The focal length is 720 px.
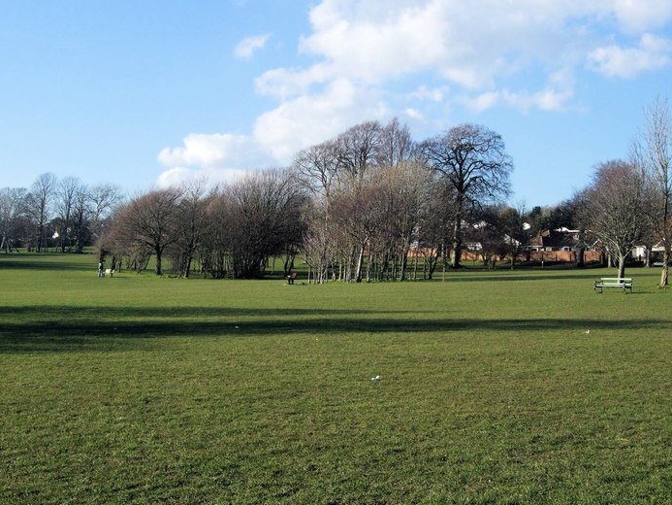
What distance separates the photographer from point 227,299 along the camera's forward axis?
34786 millimetres

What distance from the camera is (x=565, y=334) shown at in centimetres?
1986

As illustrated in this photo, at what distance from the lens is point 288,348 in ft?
55.8

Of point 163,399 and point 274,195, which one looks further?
point 274,195

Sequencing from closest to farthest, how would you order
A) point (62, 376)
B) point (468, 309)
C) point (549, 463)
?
point (549, 463) < point (62, 376) < point (468, 309)

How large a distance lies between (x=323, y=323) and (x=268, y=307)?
24.6ft

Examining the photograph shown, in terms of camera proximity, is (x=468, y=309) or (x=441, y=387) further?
(x=468, y=309)

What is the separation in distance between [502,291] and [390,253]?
19.3m

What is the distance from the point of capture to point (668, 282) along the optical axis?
50500 millimetres

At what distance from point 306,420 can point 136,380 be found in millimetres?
4457

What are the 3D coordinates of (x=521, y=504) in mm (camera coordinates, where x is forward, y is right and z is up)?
(6496, 1654, -2243)

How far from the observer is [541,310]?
28.1 m

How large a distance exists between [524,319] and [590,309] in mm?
5840

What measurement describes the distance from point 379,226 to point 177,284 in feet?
53.2

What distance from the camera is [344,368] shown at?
550 inches

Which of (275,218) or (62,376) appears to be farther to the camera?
(275,218)

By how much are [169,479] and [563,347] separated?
12288 mm

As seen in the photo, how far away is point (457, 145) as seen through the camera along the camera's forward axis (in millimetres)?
73336

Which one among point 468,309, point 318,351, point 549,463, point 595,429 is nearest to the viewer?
point 549,463

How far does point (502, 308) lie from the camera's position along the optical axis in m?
28.9

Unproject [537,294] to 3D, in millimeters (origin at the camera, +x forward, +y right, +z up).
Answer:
(38001, 10648, -2216)

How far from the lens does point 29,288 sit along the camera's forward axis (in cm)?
4424

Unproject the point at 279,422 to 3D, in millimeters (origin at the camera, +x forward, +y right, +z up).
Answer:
(9541, -737, -2228)
